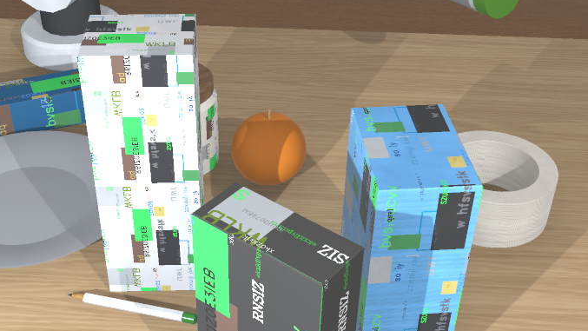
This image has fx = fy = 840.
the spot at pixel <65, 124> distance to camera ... 33.5 in
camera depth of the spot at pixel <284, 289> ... 18.2 in
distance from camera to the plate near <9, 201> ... 29.4 in
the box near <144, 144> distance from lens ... 23.0 in
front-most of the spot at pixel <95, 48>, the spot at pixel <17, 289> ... the spot at pixel <95, 48>
